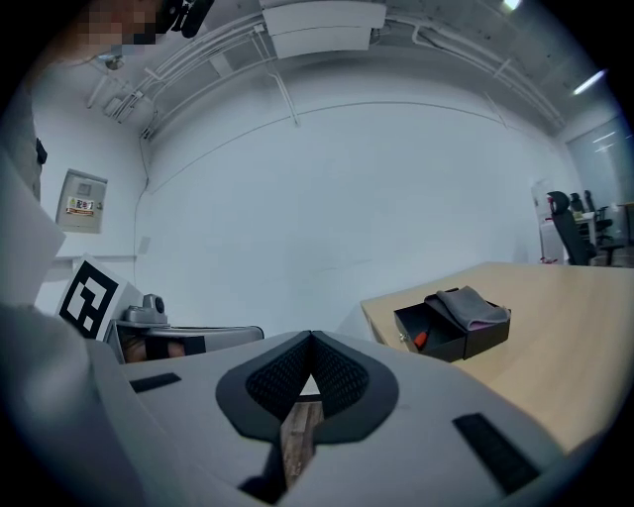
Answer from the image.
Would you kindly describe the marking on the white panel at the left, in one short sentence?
It has a black and white square marker pattern, like a fiducial tag.
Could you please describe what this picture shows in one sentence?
A wide-angle view from a gripper shows a room with white walls, a wooden-topped table holding an open box with a cloth on it, and a person partly visible at the left edge.
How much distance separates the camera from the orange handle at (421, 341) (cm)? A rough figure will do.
~31 cm
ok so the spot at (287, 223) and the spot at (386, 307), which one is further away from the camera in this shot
the spot at (287, 223)
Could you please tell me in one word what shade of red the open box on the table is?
Black
